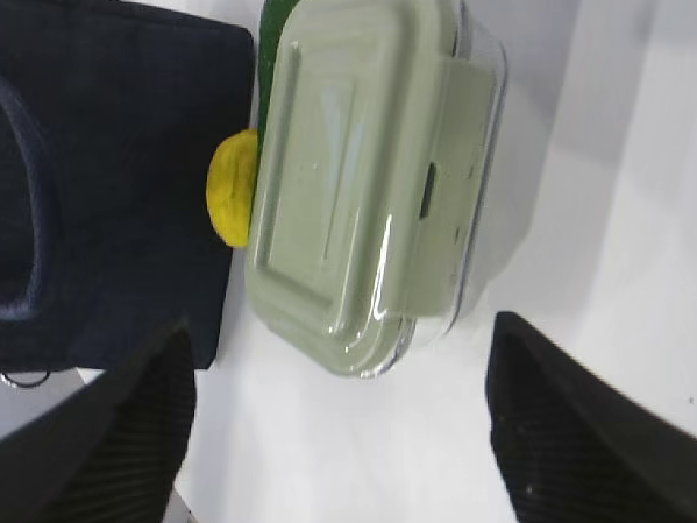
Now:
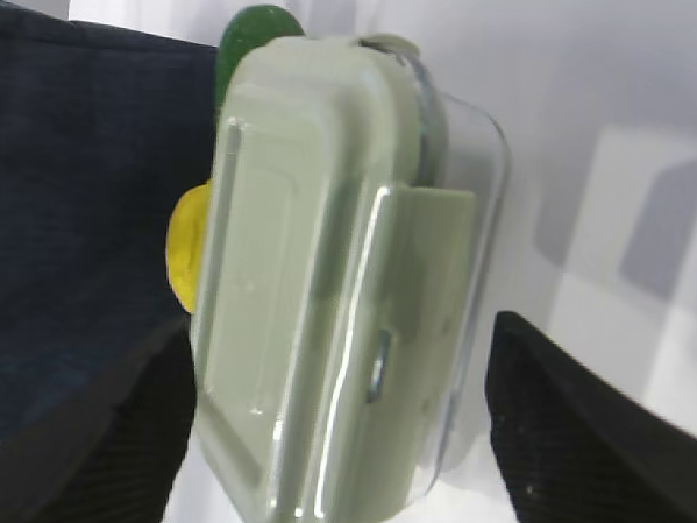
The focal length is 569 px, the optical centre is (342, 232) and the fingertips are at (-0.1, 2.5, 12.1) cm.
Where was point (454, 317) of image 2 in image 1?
[476, 165]
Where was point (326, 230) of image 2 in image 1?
[387, 98]
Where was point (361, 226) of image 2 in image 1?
[414, 91]
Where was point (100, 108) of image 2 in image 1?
[148, 71]
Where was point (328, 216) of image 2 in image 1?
[388, 89]
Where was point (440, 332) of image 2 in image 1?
[467, 176]
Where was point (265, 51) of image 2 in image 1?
out of view
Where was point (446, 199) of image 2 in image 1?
[473, 69]
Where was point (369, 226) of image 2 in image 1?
[420, 89]
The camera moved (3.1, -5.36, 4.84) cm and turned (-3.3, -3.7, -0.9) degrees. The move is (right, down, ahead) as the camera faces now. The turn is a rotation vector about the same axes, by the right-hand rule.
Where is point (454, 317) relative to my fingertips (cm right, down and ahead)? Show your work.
In image 1: (476, 165)
Lens distortion: small
With the camera's turn undone = (476, 165) rotated by (3.3, 3.7, 0.9) degrees = (518, 132)
Disparity in y = 132 − 317 = -185 px
Pixels from centre = 132 − 232 = -100 px
Depth = (focal length × move down − pixels from centre × move ahead) ÷ disparity = (569 × (-5.36) − (-100) × 4.84) ÷ (-185) = (-3049.84 − (-484)) ÷ (-185) = -2565.84 ÷ (-185) = 13.9 cm
Right of the camera = (x − centre x) × depth ÷ focal length = (454 − 342) × 13.9 ÷ 569 = 2.7 cm
Down from the camera = (y − centre y) × depth ÷ focal length = (317 − 232) × 13.9 ÷ 569 = 2.1 cm
From the fingertips = (right, down, depth) − fingertips = (2.7, 2.1, 13.9) − (-0.1, 2.5, 12.1) = (2.8, -0.4, 1.8) cm
Between the fingers? no
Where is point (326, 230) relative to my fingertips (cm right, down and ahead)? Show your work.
In image 1: (387, 98)
Lens distortion: small
With the camera's turn undone = (387, 98) rotated by (3.3, 3.7, 0.9) degrees = (428, 63)
Disparity in y = 63 − 230 = -167 px
Pixels from centre = 63 − 232 = -169 px
Depth = (focal length × move down − pixels from centre × move ahead) ÷ disparity = (569 × (-5.36) − (-169) × 4.84) ÷ (-167) = (-3049.84 − (-817.96)) ÷ (-167) = -2231.88 ÷ (-167) = 13.4 cm
Right of the camera = (x − centre x) × depth ÷ focal length = (326 − 342) × 13.4 ÷ 569 = -0.4 cm
Down from the camera = (y − centre y) × depth ÷ focal length = (230 − 232) × 13.4 ÷ 569 = 0.0 cm
From the fingertips = (right, down, depth) − fingertips = (-0.4, 0.0, 13.4) − (-0.1, 2.5, 12.1) = (-0.3, -2.5, 1.3) cm
Between the fingers? no
